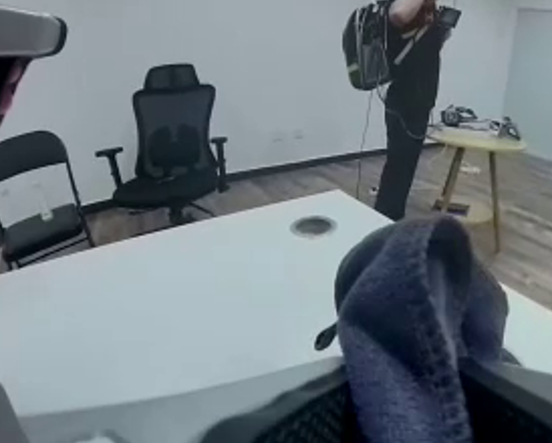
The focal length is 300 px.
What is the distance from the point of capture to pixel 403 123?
1311mm

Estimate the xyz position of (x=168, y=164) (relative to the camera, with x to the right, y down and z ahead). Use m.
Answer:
(-0.629, -0.319, 1.868)

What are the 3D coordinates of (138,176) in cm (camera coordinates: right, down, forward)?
(-79.2, -24.5, 184.0)

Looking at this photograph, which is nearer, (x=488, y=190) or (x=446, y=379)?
(x=446, y=379)

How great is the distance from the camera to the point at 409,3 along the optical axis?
96.1 cm

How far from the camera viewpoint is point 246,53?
7.895 ft

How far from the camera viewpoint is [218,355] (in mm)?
261

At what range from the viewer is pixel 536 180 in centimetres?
224.2

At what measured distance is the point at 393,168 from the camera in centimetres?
142.4

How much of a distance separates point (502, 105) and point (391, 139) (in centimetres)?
336.7

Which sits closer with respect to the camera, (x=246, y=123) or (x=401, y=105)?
(x=401, y=105)

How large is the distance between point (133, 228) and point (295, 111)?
5.183ft

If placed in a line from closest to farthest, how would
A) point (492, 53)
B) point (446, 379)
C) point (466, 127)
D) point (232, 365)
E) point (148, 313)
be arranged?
point (446, 379) → point (232, 365) → point (148, 313) → point (466, 127) → point (492, 53)

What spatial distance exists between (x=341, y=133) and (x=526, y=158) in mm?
2495

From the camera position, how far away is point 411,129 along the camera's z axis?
1306 millimetres

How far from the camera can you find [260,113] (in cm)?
262.9

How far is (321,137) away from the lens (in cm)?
287.3

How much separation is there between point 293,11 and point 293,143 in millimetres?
1148

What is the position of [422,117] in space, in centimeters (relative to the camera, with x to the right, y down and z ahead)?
(65.2, -50.3, 127.6)

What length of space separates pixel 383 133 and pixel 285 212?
2.939 m

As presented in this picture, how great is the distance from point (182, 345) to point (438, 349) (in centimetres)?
25.6

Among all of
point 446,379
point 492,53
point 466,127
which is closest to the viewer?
point 446,379

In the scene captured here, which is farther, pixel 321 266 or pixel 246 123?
pixel 246 123
